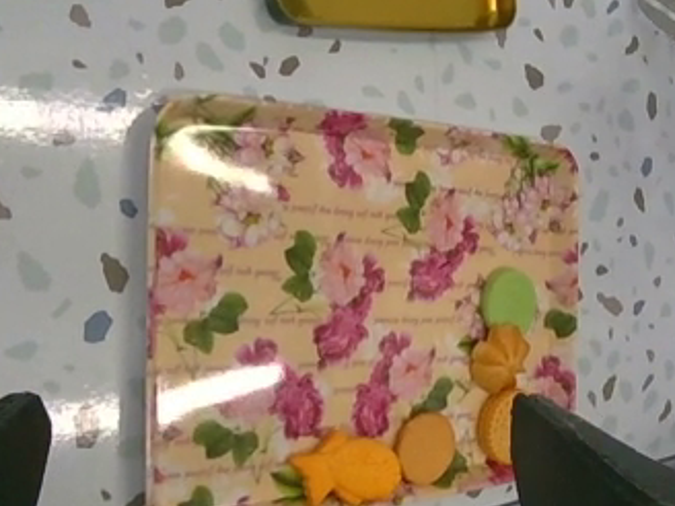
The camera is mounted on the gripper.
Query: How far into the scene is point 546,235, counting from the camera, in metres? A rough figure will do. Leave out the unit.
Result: 0.53
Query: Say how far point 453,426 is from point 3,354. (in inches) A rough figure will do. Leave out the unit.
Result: 10
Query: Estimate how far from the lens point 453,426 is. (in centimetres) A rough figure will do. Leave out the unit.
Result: 49
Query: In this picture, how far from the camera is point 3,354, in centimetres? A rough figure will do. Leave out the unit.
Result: 34
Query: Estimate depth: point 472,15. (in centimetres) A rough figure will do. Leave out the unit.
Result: 50
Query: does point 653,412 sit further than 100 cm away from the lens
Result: No.
